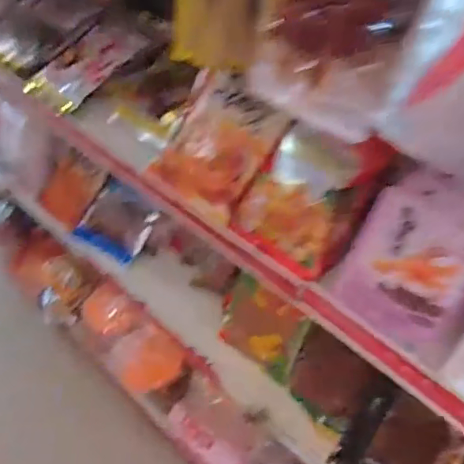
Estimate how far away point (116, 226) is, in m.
1.157
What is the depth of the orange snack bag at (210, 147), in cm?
76.6
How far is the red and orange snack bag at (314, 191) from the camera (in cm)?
68.9
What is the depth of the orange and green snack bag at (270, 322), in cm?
96.3
